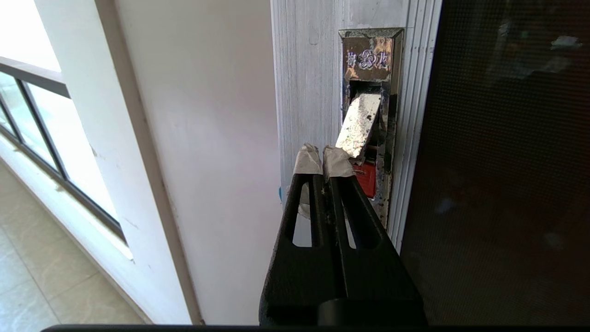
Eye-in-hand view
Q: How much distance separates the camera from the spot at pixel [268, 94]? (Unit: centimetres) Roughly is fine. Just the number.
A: 41
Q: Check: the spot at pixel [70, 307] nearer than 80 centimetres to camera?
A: No
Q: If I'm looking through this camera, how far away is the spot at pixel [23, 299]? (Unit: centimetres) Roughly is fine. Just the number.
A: 168
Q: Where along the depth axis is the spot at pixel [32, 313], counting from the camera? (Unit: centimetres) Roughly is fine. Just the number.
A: 161
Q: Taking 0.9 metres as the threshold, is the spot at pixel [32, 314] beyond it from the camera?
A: Yes
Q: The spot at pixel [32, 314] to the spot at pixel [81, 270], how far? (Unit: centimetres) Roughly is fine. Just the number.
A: 29
